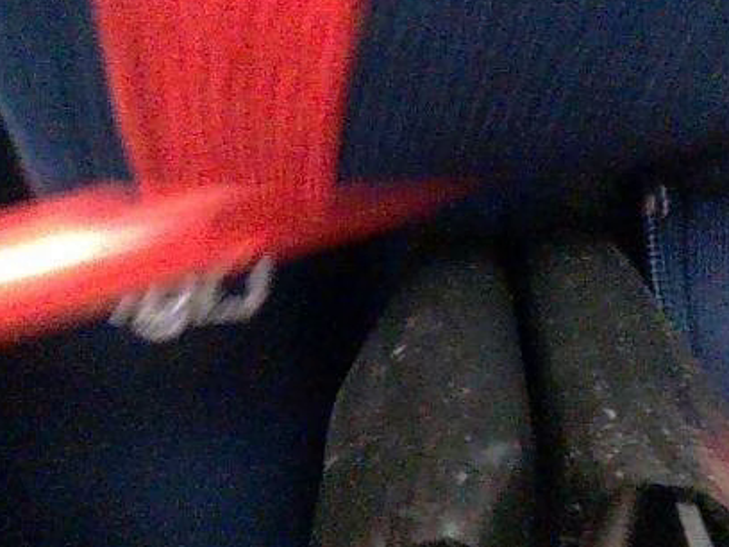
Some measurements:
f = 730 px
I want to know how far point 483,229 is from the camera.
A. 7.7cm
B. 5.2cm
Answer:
A. 7.7cm
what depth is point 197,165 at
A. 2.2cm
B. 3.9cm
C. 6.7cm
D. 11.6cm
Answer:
C. 6.7cm
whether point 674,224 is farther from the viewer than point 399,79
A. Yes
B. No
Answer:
A. Yes
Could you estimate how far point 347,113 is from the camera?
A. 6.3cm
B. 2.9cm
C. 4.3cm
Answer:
A. 6.3cm
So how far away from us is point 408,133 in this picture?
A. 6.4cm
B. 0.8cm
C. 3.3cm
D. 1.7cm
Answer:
A. 6.4cm
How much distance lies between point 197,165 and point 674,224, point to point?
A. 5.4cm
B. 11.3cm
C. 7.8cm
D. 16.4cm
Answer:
A. 5.4cm
